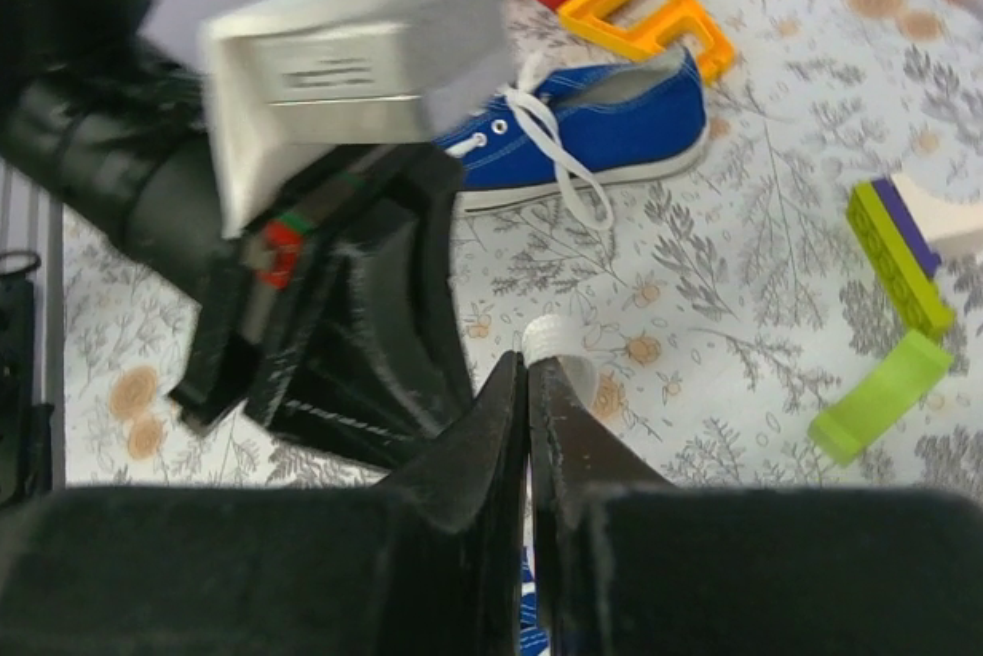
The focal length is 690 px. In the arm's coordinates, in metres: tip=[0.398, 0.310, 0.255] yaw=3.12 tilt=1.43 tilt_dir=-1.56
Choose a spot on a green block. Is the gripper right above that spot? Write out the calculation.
Green block: at (867, 412)
Where the gripper would land: (640, 561)
Offset right in the image ≈ 0.123 m
Offset up in the image ≈ 0.065 m
Image right, in the arm's axes = (cos(yaw), sin(yaw)) = (cos(3.12), sin(3.12)) = (-1.000, 0.022)
Image up, in the arm's axes = (-sin(yaw), cos(yaw)) = (-0.022, -1.000)
Move = offset right × image right + offset up × image up = 0.123 × (-1.000, 0.022) + 0.065 × (-0.022, -1.000) = (-0.124, -0.062) m
Target = tip + move = (0.398, 0.310) + (-0.124, -0.062) = (0.274, 0.248) m
Length of the move = √((-0.124)² + (-0.062)²) = 0.139 m
Lined up (within 0.02 m)? 0.139 ≥ 0.02, so no
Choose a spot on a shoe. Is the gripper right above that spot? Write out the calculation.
Shoe: at (599, 125)
Where the gripper would land: (640, 561)
Offset right in the image ≈ -0.002 m
Offset up in the image ≈ 0.259 m
Image right, in the arm's axes = (cos(yaw), sin(yaw)) = (cos(3.12), sin(3.12)) = (-1.000, 0.022)
Image up, in the arm's axes = (-sin(yaw), cos(yaw)) = (-0.022, -1.000)
Move = offset right × image right + offset up × image up = -0.002 × (-1.000, 0.022) + 0.259 × (-0.022, -1.000) = (-0.004, -0.259) m
Target = tip + move = (0.398, 0.310) + (-0.004, -0.259) = (0.394, 0.051) m
Length of the move = √((-0.004)² + (-0.259)²) = 0.259 m
Lined up (within 0.02 m)? 0.259 ≥ 0.02, so no
